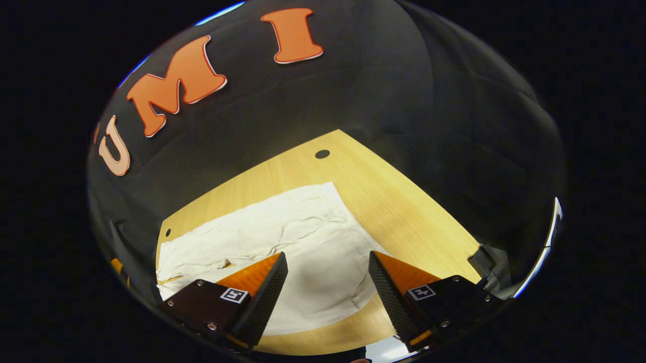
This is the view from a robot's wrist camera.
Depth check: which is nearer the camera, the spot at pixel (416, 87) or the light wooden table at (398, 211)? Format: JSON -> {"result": "light wooden table at (398, 211)"}
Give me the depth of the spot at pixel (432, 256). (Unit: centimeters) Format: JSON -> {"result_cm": 22.3}
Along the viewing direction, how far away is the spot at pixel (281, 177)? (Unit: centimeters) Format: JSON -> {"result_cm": 52.5}
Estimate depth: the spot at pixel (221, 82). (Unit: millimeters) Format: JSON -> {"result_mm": 299}
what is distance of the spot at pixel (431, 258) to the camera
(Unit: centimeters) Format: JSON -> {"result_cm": 21.9}
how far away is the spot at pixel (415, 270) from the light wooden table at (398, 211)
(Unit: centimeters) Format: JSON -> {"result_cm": 24.7}
